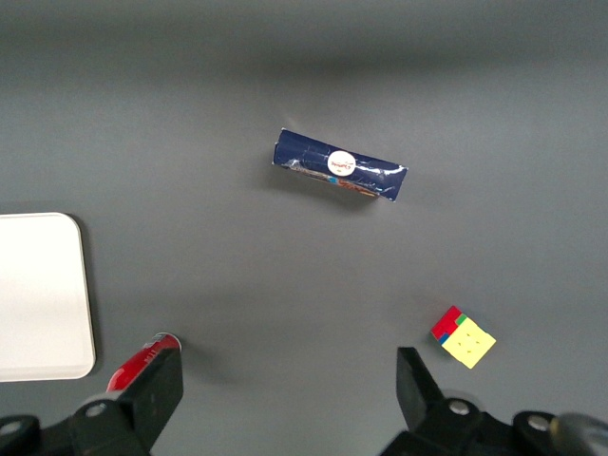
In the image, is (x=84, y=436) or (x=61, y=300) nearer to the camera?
(x=84, y=436)

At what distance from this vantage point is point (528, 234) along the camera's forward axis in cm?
54.0

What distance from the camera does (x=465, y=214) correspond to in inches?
21.24

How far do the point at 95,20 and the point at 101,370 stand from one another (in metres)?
0.531

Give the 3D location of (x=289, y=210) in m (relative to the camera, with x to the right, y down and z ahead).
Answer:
(-0.028, -0.027, 0.544)

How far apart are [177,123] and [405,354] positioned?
49.9 cm

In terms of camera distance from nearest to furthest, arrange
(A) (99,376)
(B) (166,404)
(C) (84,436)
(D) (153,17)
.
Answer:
(C) (84,436)
(B) (166,404)
(D) (153,17)
(A) (99,376)

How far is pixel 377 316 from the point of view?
56.0cm

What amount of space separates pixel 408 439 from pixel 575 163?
59.8cm

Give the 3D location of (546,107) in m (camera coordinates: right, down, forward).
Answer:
(0.341, -0.173, 0.519)

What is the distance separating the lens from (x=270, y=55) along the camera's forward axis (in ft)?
1.701

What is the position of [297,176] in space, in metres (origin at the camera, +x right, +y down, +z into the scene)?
(-0.015, -0.076, 0.535)

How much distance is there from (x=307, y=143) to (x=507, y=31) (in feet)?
1.092

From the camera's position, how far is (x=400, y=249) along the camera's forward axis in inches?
21.56

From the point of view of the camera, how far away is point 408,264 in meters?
0.550

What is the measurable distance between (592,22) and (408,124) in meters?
0.286

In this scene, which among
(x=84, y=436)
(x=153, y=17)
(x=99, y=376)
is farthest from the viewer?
(x=99, y=376)

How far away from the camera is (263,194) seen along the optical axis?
21.35 inches

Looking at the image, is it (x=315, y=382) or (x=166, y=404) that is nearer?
(x=166, y=404)

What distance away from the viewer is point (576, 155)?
20.71 inches

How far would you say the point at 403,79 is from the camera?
52.0cm

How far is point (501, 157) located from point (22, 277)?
752 mm

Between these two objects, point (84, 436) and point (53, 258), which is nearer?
point (84, 436)
